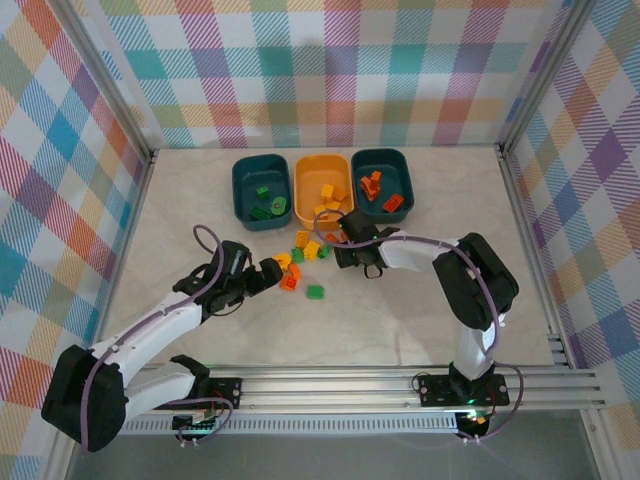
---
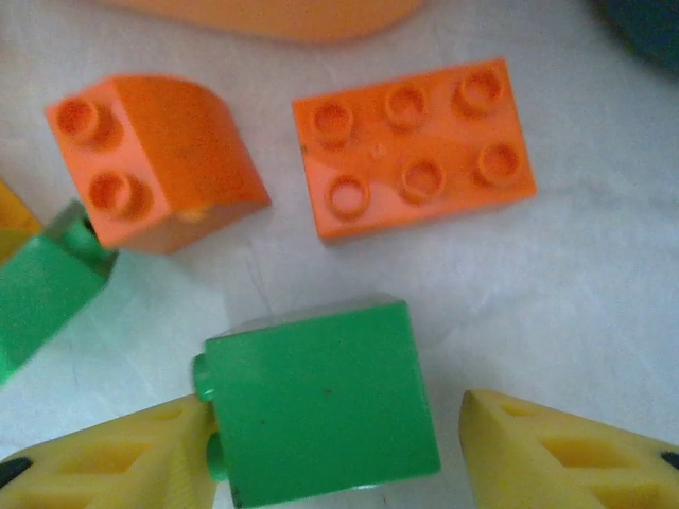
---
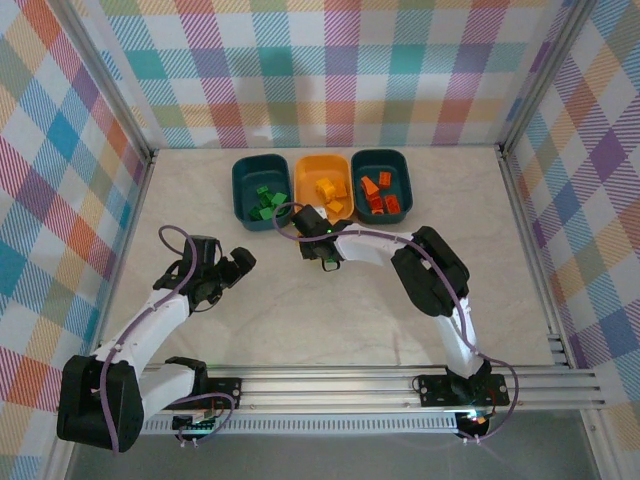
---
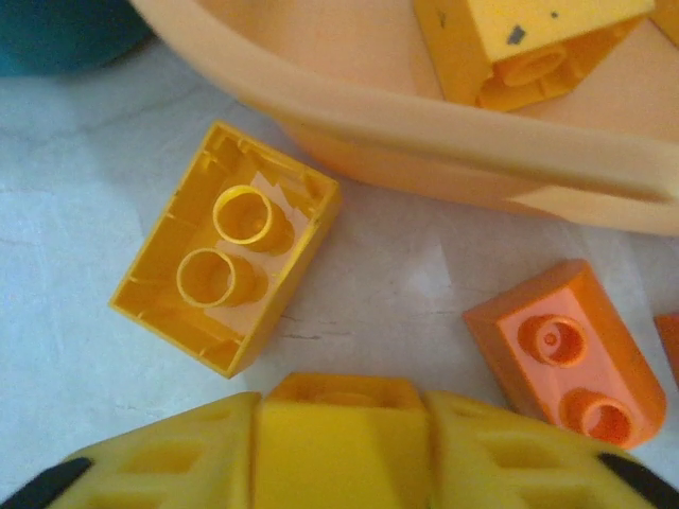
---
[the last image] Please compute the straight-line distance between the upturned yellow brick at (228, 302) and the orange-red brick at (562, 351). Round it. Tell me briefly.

Around 7 cm, point to point.

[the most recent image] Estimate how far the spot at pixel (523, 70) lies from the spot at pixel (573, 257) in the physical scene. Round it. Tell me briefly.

I'd say 5 cm.

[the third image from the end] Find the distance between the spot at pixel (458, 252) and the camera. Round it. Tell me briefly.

Around 11 cm.

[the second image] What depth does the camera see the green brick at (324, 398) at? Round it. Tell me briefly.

Somewhere near 7 cm.

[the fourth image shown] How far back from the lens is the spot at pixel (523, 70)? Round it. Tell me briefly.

The depth is 9 cm.

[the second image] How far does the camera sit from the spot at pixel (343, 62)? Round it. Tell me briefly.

Its depth is about 11 cm.

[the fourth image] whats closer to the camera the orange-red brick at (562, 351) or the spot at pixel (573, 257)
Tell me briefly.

That would be the orange-red brick at (562, 351).

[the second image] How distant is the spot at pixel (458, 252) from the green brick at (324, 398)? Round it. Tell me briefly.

It's about 5 cm.

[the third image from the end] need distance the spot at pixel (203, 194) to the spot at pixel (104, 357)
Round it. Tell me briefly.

Looks like 6 cm.

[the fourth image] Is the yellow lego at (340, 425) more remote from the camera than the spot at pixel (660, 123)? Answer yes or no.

No.

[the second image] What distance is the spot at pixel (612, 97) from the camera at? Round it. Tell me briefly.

11 cm or so.

